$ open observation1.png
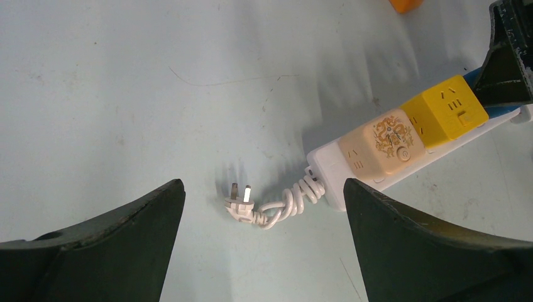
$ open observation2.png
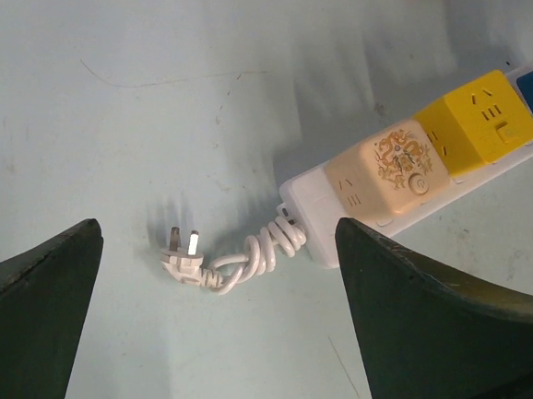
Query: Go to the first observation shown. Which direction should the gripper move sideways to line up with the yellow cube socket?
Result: right
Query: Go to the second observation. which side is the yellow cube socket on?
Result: right
